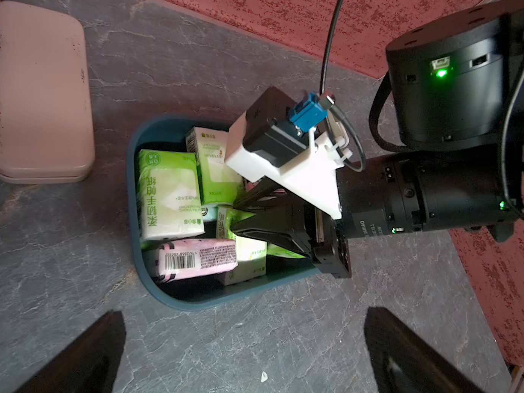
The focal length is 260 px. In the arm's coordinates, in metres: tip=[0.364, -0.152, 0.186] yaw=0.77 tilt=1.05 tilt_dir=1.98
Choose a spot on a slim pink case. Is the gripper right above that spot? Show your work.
Slim pink case: pixel (39, 89)
Spot straight below the gripper: (143, 320)
Gap right in the image ~ -0.124 m
Gap up in the image ~ 0.166 m
Image right, in the arm's axes = (cos(yaw), sin(yaw)) = (cos(0.77), sin(0.77)) = (0.718, 0.696)
Image up, in the arm's axes = (-sin(yaw), cos(yaw)) = (-0.696, 0.718)
Move = gap right * image right + gap up * image up = -0.124 * (0.718, 0.696) + 0.166 * (-0.696, 0.718) = (-0.205, 0.033) m
Goal = tip + move = (0.364, -0.152) + (-0.205, 0.033) = (0.159, -0.119) m
Length of the move = sqrt((-0.205)**2 + 0.033**2) = 0.208 m
Lined up (within 0.02 m)? 0.208 >= 0.02, so no
